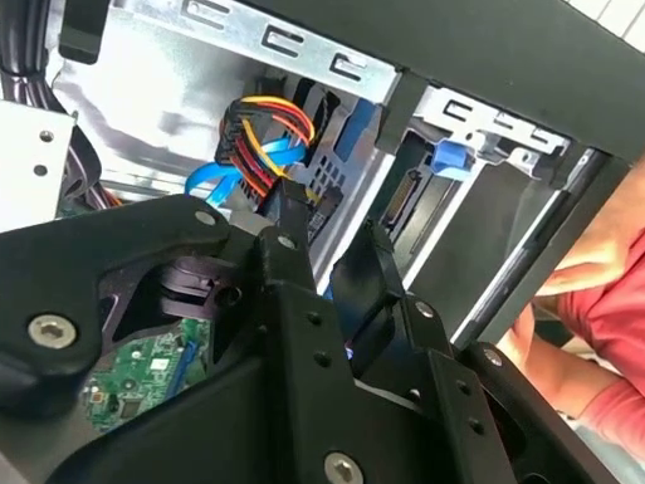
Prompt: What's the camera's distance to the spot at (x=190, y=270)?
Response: 107 millimetres.

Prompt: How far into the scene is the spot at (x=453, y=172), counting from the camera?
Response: 199 millimetres.

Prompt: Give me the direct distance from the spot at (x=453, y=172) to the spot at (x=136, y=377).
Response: 310 millimetres.

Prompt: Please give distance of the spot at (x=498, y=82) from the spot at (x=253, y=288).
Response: 112 millimetres.

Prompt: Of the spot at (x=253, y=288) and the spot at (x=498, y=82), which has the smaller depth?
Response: The spot at (x=253, y=288).

